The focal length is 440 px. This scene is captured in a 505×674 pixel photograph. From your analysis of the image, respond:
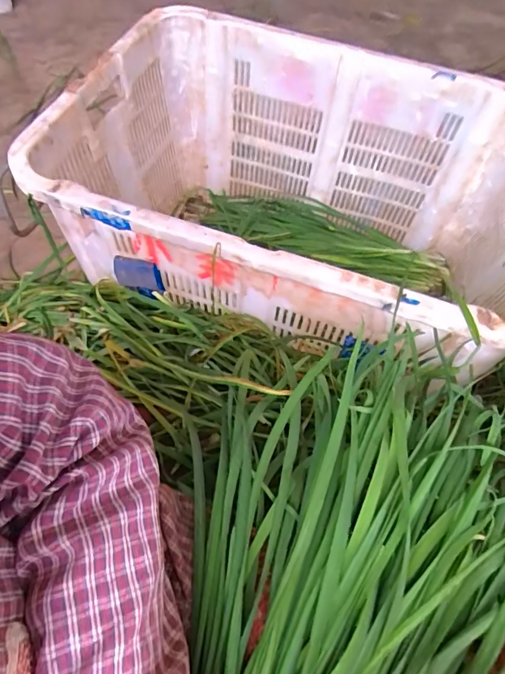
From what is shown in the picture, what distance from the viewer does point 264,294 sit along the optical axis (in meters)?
0.553

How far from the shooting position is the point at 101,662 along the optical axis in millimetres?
213

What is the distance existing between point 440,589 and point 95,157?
0.690 m

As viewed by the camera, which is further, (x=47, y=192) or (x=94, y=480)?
(x=47, y=192)

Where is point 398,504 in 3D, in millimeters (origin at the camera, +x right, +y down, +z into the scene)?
(104, 119, 310)

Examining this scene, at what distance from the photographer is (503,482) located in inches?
15.90

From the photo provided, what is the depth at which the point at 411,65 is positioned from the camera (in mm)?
680

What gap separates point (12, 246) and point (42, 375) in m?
0.736

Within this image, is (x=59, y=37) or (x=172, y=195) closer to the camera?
(x=172, y=195)

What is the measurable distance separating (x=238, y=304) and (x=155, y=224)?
173 mm

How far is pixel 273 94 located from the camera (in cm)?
80.3

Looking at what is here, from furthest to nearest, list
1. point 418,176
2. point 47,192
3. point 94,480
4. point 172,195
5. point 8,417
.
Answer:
point 172,195
point 418,176
point 47,192
point 94,480
point 8,417

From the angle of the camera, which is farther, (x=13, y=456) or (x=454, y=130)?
(x=454, y=130)

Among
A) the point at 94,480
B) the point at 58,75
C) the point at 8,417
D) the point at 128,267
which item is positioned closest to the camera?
the point at 8,417

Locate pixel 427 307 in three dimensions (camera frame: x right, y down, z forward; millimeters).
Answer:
(178, -30, 445)

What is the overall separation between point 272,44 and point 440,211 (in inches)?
16.81

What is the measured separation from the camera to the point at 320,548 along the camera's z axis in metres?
0.310

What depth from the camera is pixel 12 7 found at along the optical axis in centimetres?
127.2

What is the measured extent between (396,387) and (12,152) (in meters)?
0.504

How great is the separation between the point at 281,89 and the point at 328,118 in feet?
0.321

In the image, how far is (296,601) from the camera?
292 mm

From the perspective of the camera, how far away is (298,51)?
2.369 ft

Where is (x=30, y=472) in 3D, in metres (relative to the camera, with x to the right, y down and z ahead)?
(-0.114, 0.070, 0.222)
